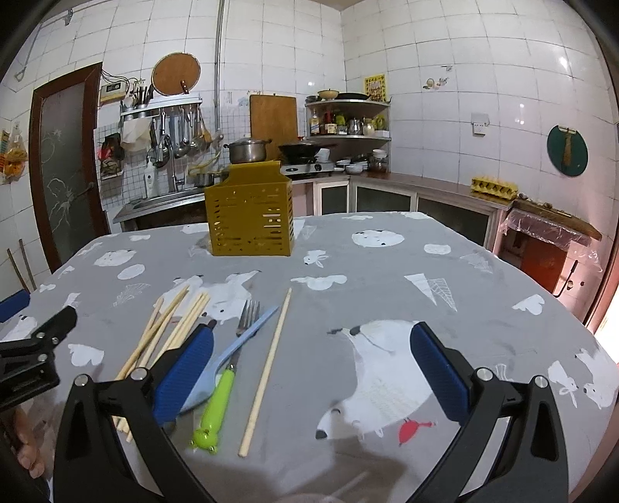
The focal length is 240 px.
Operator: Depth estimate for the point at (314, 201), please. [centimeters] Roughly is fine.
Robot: 154 centimeters
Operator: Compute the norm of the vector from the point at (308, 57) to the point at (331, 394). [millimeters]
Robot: 2455 millimeters
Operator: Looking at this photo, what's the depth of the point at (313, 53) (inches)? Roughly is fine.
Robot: 66 inches
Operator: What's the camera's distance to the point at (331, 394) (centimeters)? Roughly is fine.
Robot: 17 centimeters
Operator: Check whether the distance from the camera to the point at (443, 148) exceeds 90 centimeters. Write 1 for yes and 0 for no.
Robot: 1
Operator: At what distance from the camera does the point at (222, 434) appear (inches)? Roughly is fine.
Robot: 5 inches
